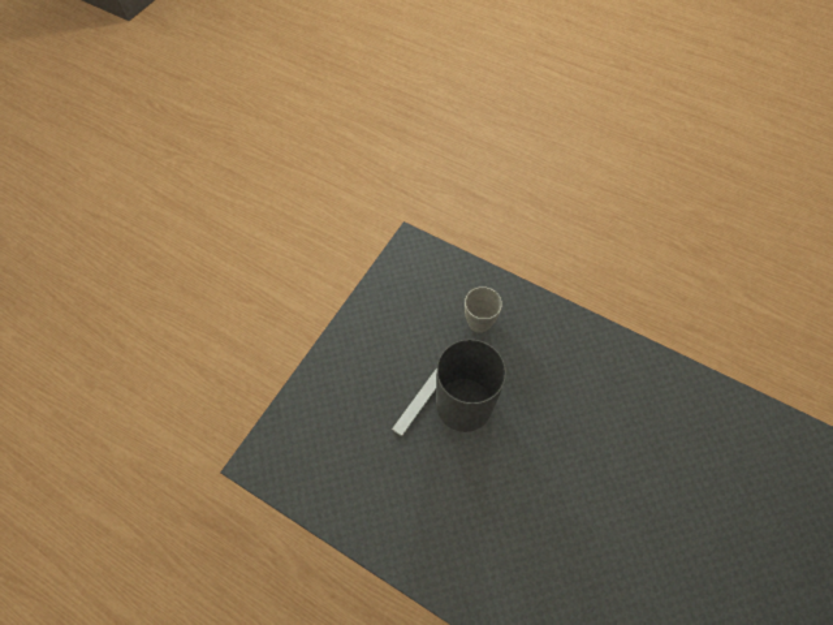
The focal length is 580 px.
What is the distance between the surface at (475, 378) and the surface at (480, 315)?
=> 11.8 cm
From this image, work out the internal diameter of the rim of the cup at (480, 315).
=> 5.5 cm
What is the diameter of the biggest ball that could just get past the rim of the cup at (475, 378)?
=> 9.0 cm
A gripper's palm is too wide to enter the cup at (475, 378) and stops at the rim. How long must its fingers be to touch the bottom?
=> 14.2 cm
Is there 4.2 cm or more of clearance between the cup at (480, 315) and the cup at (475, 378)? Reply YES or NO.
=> YES
